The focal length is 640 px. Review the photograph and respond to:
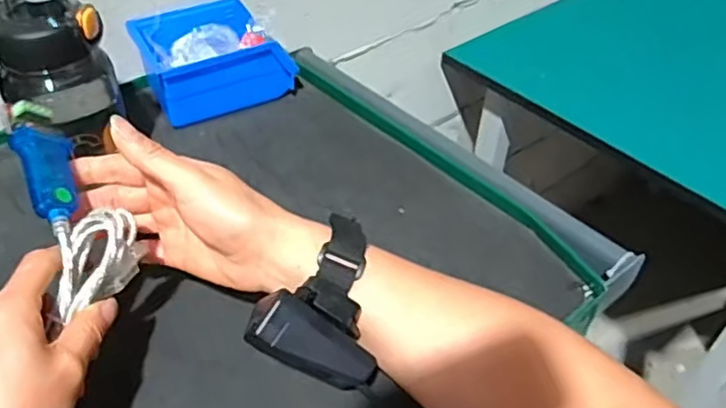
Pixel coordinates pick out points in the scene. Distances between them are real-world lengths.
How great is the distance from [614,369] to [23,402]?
12.30 inches

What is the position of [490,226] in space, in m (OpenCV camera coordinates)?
(0.103, 0.018, 0.523)

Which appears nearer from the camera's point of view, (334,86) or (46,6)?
(46,6)

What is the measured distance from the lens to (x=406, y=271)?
1.247 feet

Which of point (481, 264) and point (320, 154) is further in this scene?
point (320, 154)

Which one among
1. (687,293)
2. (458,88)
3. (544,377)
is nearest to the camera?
(544,377)

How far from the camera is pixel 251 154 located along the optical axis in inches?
23.18

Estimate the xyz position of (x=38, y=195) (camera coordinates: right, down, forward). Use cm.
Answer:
(-18.7, -0.5, 35.5)

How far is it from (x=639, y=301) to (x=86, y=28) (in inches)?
63.28

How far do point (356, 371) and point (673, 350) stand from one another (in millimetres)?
1378

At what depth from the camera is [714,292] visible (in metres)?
1.605

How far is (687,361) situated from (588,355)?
4.187ft

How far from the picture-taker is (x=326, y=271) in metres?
0.370

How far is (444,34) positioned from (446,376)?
0.719m

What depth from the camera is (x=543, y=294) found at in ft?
1.547

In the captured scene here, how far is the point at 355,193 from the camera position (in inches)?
21.64

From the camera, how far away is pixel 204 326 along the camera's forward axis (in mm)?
435

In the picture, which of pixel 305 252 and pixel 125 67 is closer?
pixel 305 252

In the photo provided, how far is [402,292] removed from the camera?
375 millimetres

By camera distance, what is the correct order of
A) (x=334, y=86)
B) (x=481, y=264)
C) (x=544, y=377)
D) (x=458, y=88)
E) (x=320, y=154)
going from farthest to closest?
(x=458, y=88)
(x=334, y=86)
(x=320, y=154)
(x=481, y=264)
(x=544, y=377)

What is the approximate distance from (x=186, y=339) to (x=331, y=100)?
30.5 centimetres

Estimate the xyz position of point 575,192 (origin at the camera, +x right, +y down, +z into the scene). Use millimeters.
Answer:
(565, -29, 1734)

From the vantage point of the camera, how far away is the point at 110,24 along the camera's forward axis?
0.648 meters
